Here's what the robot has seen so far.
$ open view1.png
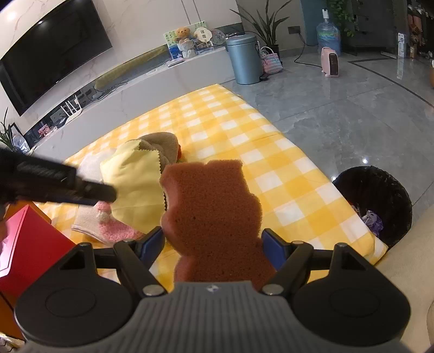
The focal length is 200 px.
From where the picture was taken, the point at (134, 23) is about 1.27 m away.
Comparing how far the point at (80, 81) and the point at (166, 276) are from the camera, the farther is the point at (80, 81).
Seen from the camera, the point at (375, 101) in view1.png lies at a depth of 0.97 m.
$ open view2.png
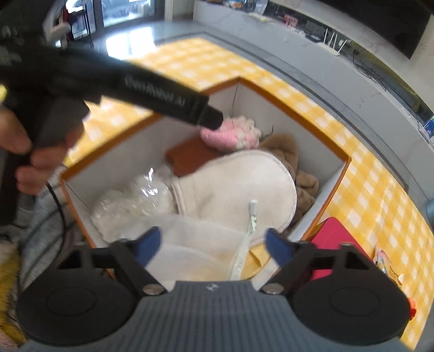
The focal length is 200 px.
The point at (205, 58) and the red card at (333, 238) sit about 0.58 m from each other.
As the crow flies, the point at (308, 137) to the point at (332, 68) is 1.51 m.
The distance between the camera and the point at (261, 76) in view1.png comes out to 1.50 m.
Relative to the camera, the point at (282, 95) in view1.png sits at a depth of 1.26 m.
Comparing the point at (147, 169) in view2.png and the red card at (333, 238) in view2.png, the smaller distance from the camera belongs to the red card at (333, 238) in view2.png.
